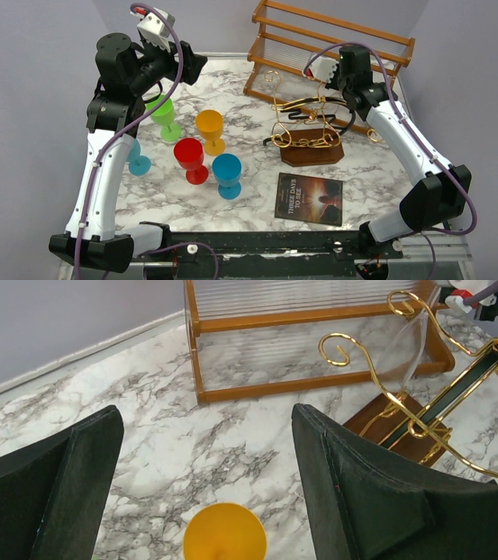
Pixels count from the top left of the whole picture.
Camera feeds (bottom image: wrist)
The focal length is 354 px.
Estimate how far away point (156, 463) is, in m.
0.563
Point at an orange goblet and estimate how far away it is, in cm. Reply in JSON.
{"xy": [223, 542], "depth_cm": 39.8}
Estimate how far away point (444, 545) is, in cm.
5.4
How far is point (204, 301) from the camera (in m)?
0.575
